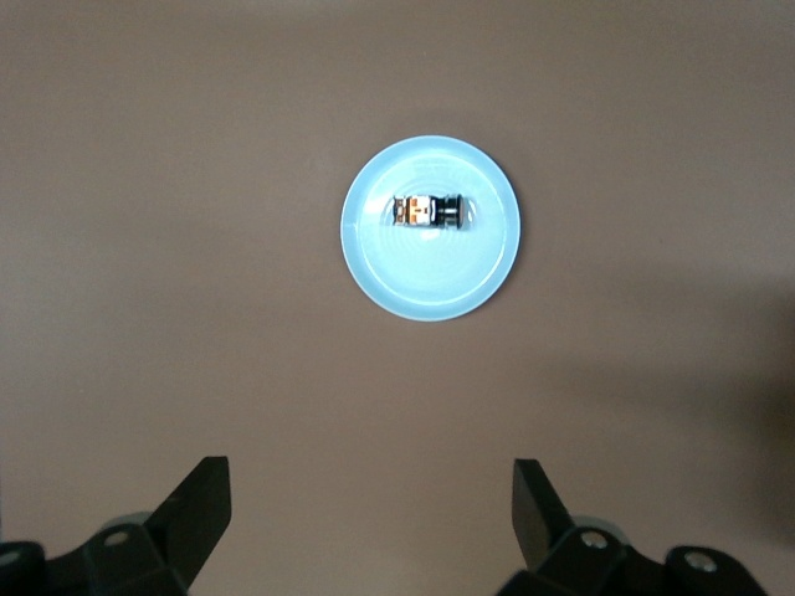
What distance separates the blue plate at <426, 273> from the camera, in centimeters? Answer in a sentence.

The estimated depth of the blue plate at <426, 273> from the camera is 50.5cm.

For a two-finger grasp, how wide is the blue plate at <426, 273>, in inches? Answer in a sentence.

The width of the blue plate at <426, 273> is 7.2in.

